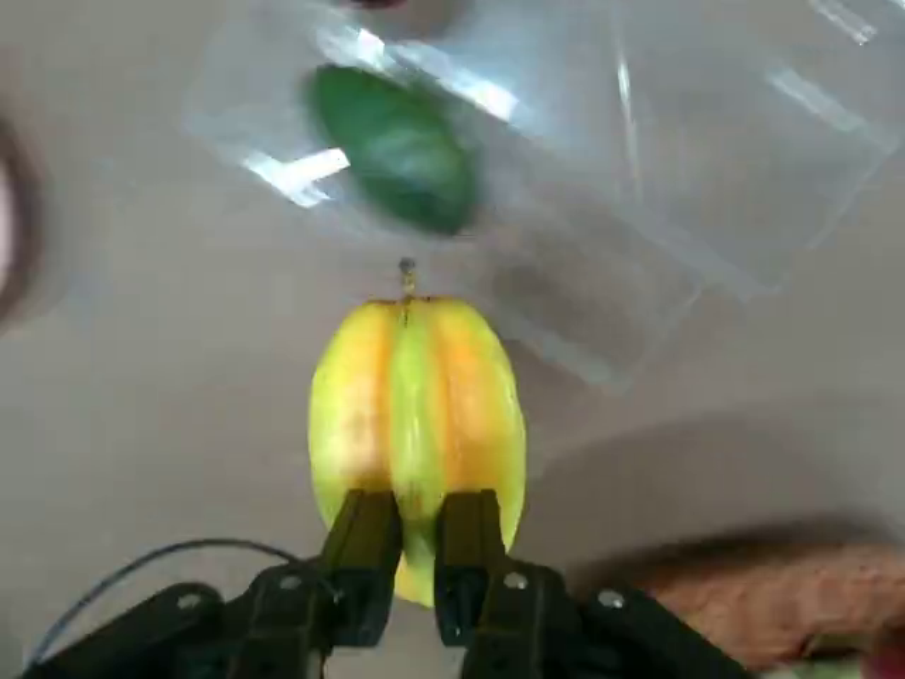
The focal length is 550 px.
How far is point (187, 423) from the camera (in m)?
0.366
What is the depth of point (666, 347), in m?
0.342
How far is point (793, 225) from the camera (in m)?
0.319
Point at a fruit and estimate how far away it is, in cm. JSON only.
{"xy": [410, 163], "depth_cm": 23.1}
